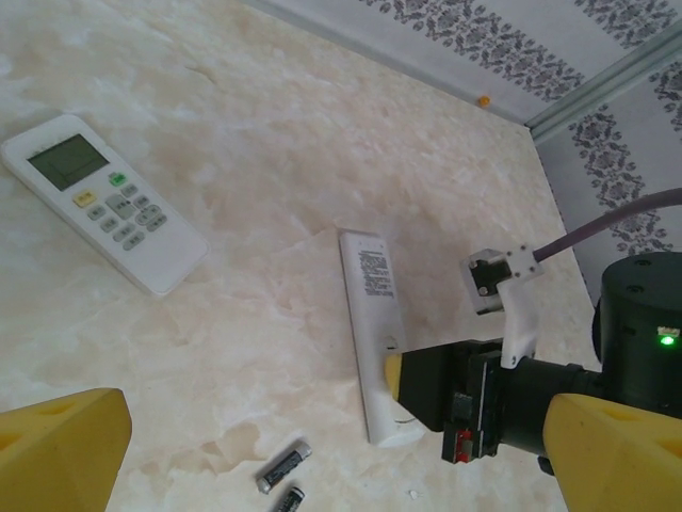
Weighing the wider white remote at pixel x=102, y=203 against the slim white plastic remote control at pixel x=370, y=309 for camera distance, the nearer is the wider white remote.
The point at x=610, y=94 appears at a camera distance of 0.704 m.
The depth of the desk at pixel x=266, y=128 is 0.391 m.
